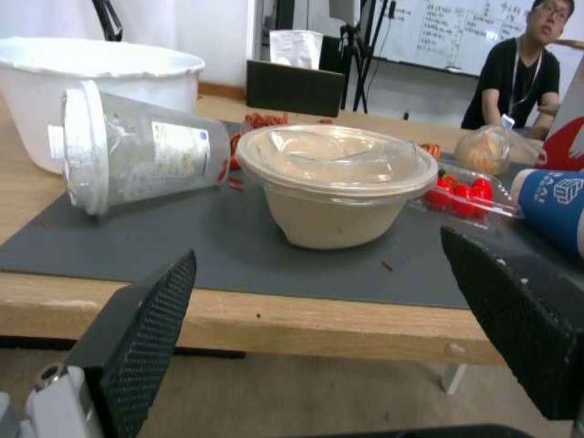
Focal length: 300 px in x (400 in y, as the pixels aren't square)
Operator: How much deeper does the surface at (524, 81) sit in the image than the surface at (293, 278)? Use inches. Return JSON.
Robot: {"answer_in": 57.8}
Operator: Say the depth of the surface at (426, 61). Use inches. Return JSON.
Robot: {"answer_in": 101.4}
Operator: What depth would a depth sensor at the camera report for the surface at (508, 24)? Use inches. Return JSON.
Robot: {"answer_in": 99.6}
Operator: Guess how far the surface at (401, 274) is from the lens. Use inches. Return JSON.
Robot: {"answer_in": 10.8}
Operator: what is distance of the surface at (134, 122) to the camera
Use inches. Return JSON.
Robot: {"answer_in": 10.5}
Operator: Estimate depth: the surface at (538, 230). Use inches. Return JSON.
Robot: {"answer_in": 14.5}
